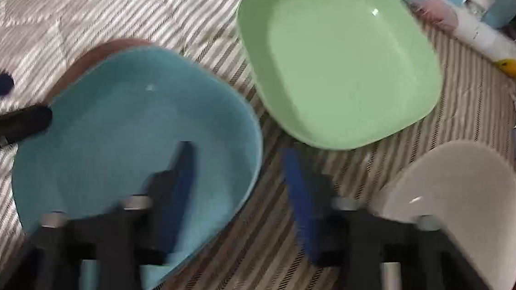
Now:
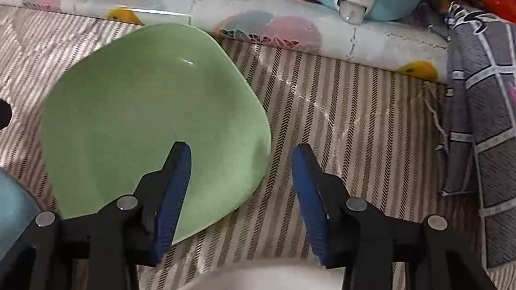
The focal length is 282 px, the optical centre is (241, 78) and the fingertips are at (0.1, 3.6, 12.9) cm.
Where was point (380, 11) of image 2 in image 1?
[489, 17]
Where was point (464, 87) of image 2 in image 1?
out of view
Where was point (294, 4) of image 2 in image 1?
out of view
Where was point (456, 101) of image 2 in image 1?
out of view
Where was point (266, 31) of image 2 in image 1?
[424, 4]
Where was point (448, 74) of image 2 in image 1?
out of view
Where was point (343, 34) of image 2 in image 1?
[470, 24]
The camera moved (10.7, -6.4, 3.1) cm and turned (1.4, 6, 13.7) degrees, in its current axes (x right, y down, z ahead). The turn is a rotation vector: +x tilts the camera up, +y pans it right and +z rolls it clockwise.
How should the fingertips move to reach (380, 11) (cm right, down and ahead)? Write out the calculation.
Match in image 1: (489, 17)
Lens distortion: too large to triangulate
Depth by eye ≈ 20.2 cm
Right of the camera ≈ 11.1 cm
Down from the camera ≈ -5.4 cm
Offset = (right, down, depth) - fingertips = (11.1, -5.4, 20.2) - (0.1, 3.6, 12.9) = (11.0, -9.0, 7.3) cm
Between the fingers? no
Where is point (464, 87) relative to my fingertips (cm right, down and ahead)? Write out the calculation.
Match in image 1: out of view, so can't triangulate
Depth by eye ≈ 14.8 cm
Right of the camera ≈ 15.3 cm
Down from the camera ≈ 0.6 cm
Offset = (right, down, depth) - fingertips = (15.3, 0.6, 14.8) - (0.1, 3.6, 12.9) = (15.2, -3.0, 1.9) cm
Between the fingers? no
